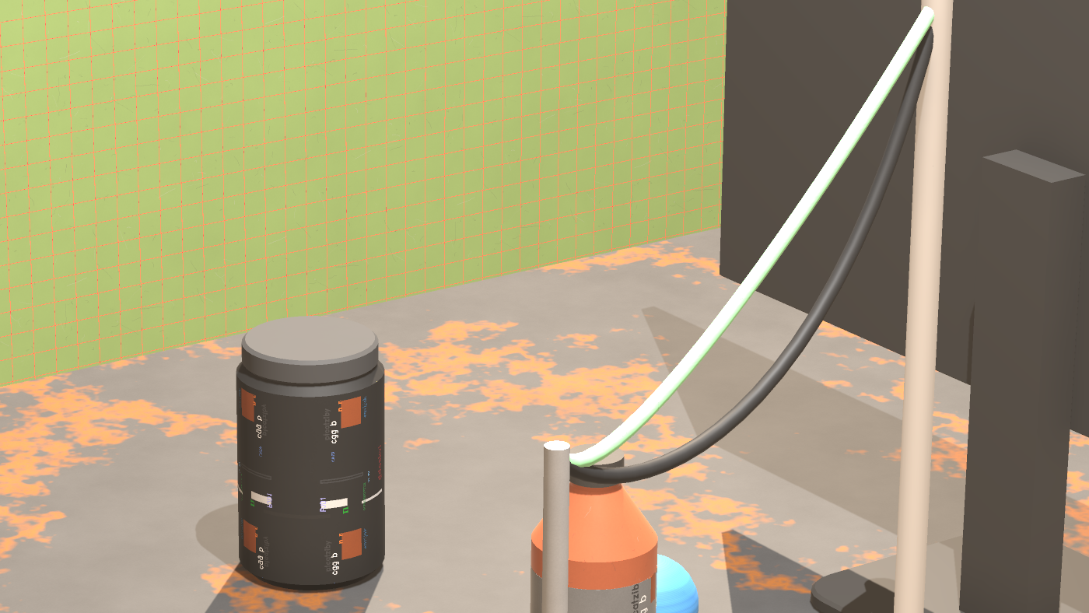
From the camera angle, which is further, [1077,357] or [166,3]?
[166,3]

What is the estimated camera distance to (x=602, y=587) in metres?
2.047

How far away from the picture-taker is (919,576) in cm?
210.9

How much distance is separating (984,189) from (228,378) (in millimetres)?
647

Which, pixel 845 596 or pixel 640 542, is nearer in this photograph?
pixel 640 542

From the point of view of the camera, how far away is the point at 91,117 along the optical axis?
8.723 feet

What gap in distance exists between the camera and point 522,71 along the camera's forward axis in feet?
9.393

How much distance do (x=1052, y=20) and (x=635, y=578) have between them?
37.7 cm

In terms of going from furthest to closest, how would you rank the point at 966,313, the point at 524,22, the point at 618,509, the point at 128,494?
the point at 524,22
the point at 128,494
the point at 966,313
the point at 618,509

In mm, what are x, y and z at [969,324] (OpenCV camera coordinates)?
(240, 10, 2217)

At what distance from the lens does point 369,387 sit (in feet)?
7.356

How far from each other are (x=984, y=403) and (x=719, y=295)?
59.9cm

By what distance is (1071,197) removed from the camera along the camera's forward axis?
6.925 feet

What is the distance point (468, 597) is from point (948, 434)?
403mm

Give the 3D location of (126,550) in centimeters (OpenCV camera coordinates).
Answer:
(-24.8, 14.5, 232.3)

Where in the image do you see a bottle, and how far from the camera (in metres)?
[603, 549], 2.044 metres

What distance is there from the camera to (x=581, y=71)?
289.5 centimetres

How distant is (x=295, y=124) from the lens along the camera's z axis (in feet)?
9.051
